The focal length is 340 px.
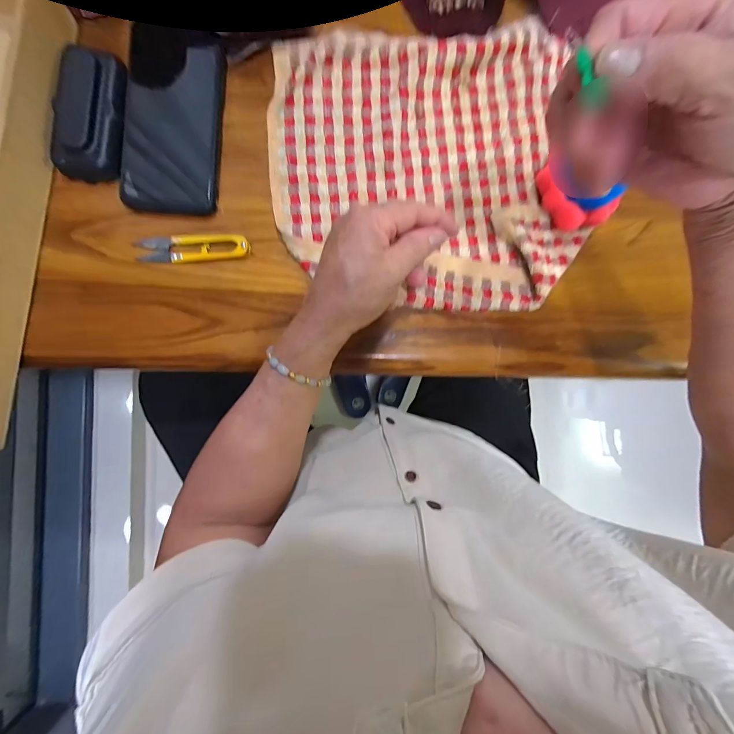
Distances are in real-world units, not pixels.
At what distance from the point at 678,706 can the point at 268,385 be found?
0.245m

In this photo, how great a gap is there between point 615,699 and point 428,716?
74 mm

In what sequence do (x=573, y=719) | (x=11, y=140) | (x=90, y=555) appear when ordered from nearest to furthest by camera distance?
(x=573, y=719) < (x=11, y=140) < (x=90, y=555)

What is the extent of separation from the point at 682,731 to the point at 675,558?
0.135 meters

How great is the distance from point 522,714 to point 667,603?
0.089 m

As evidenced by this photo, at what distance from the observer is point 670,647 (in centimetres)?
15.3

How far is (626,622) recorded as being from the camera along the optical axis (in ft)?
0.547

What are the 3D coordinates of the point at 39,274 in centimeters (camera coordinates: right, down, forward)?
(-28.2, -8.0, 29.0)

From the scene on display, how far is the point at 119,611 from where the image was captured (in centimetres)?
21.3

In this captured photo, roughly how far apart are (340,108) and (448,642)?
1.343 feet

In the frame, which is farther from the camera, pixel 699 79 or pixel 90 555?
pixel 90 555

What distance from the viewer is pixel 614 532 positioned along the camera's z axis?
26.1 centimetres

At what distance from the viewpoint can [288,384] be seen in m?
0.244

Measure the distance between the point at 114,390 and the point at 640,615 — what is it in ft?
4.024

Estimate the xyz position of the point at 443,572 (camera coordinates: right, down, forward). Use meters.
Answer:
(0.045, 0.122, 0.201)

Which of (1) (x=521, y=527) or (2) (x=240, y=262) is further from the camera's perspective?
(2) (x=240, y=262)

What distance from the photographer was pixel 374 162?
0.312 m

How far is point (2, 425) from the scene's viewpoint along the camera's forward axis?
28.4cm

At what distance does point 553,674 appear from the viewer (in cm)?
14.4

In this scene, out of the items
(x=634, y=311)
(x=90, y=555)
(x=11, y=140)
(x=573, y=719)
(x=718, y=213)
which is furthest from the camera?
(x=90, y=555)

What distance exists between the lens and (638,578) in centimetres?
17.7

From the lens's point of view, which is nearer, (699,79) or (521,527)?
(699,79)

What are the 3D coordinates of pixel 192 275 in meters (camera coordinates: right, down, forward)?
(-0.154, -0.081, 0.299)
